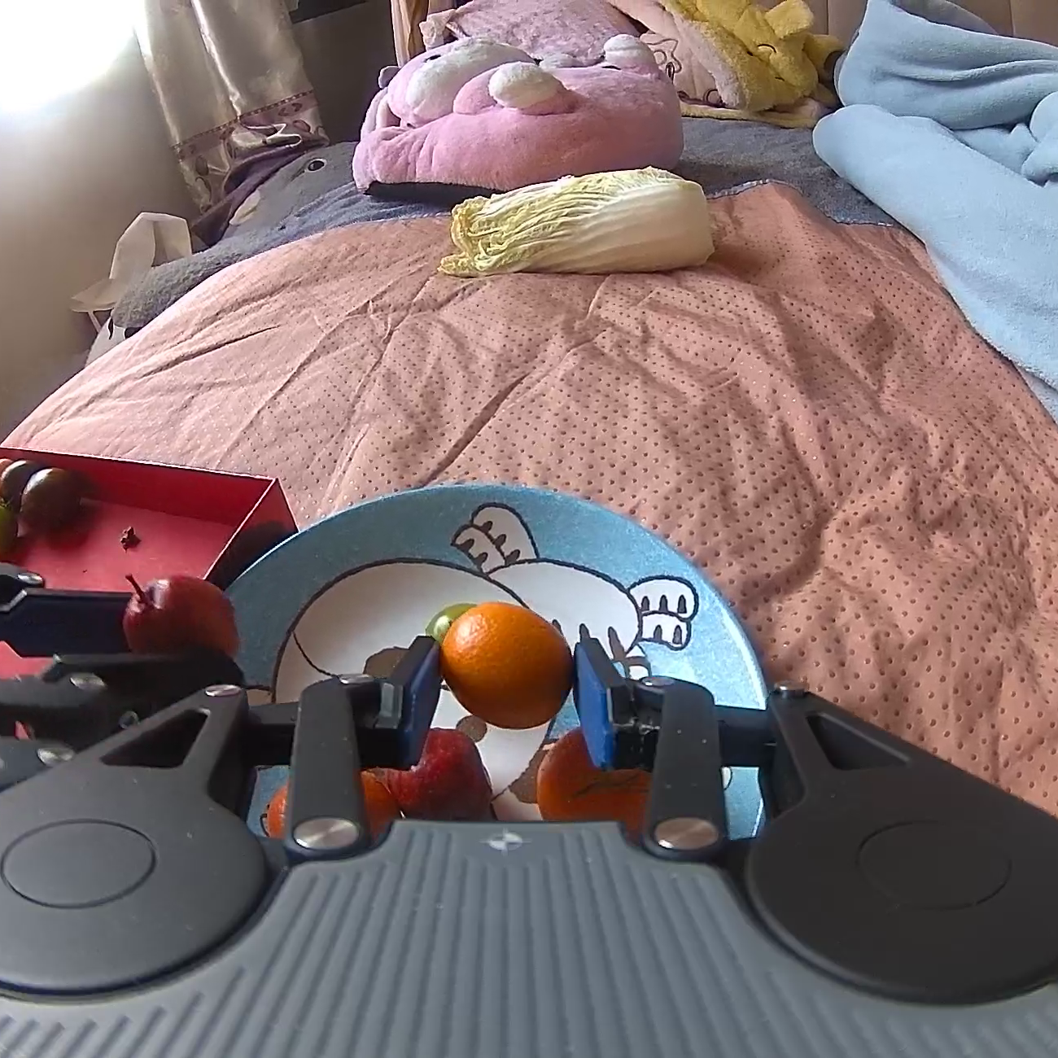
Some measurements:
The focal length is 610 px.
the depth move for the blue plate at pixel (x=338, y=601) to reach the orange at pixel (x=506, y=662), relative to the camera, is closer
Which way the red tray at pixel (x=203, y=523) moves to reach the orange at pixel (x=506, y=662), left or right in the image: right.
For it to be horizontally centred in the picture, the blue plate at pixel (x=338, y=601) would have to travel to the right.
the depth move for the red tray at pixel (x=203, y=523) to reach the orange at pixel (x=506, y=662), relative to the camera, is closer
